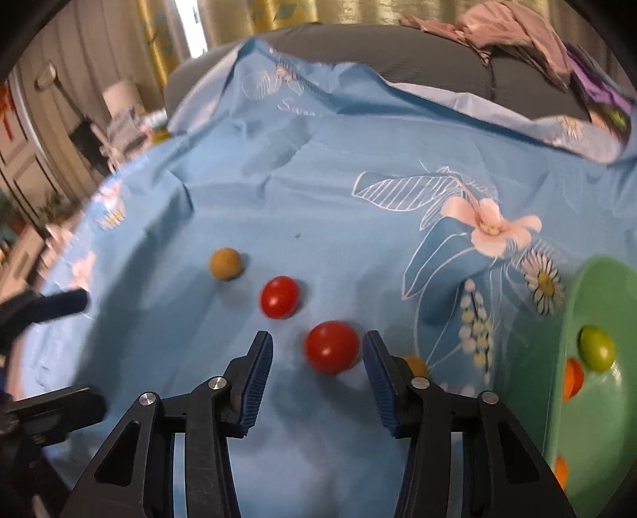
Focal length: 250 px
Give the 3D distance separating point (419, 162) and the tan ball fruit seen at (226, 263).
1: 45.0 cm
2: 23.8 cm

2: 23.8 cm

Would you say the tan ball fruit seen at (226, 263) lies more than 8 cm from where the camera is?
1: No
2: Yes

2: Yes

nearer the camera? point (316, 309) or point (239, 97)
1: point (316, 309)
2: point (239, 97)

1: point (316, 309)

